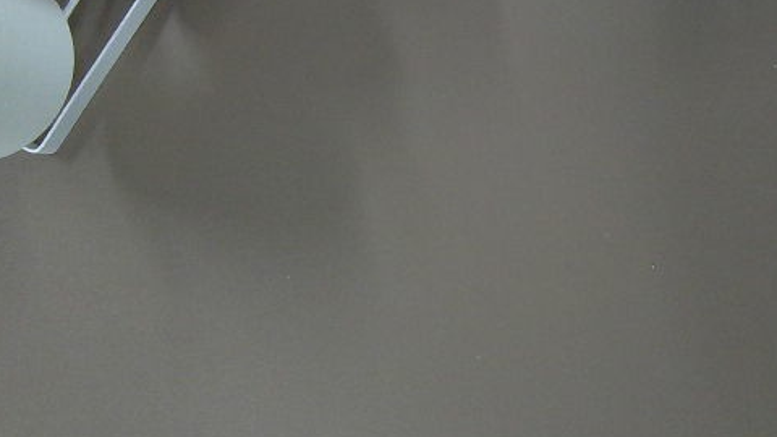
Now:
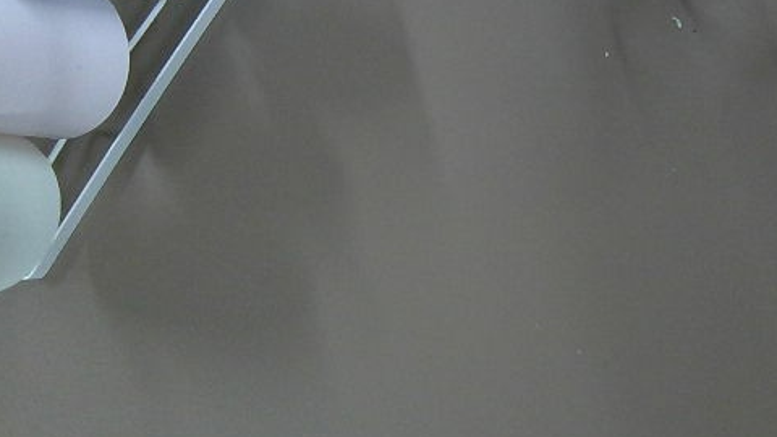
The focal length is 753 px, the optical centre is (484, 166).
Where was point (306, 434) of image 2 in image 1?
[347, 339]
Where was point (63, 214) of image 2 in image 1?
[78, 80]
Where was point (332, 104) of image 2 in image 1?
out of view
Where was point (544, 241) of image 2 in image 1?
[622, 141]
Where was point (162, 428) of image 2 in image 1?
[188, 324]
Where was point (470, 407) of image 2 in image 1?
[529, 319]
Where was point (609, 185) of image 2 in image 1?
[700, 80]
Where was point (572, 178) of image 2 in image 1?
[658, 70]
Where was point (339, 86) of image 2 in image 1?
out of view
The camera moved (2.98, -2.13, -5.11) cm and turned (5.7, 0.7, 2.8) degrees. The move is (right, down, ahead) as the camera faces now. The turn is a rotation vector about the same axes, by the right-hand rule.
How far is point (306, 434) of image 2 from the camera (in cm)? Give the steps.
In image 1: (347, 339)
Lens distortion: small
Corrected for the turn = (347, 339) rotated by (-5.7, -0.7, -2.8) degrees = (344, 427)
Parallax in x = 344 - 306 = 38 px
Pixels from centre = 344 - 484 = -140 px
Depth = (focal length * move right - pixels from centre * move ahead) / parallax = (753 * 2.98 - (-140) * (-5.11)) / 38 = (2243.94 - 715.4) / 38 = 1528.54 / 38 = 40.2 cm
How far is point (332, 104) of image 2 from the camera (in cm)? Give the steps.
In image 1: out of view, so can't triangulate
Estimated depth: about 42.8 cm
